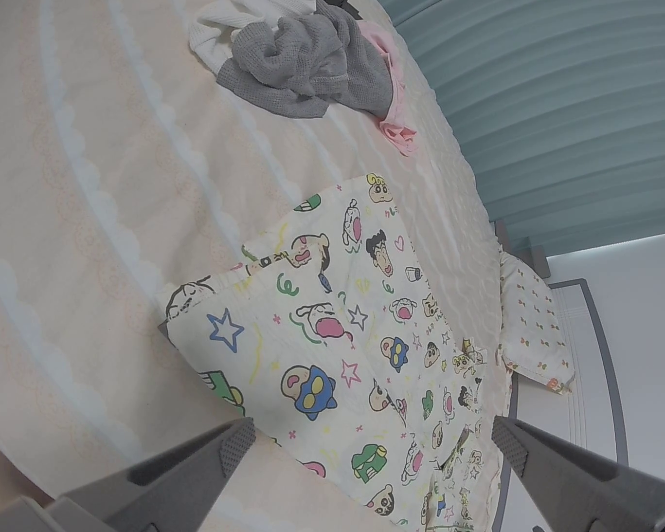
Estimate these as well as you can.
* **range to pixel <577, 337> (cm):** 79.4
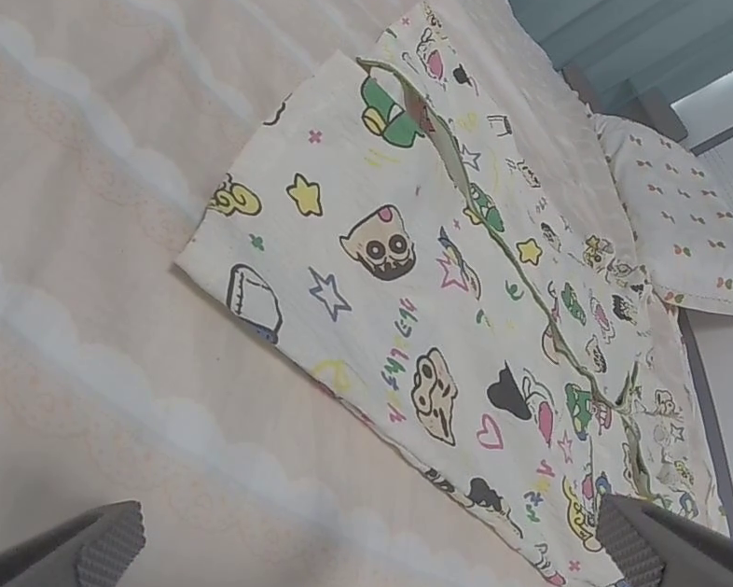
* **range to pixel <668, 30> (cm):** 139.3
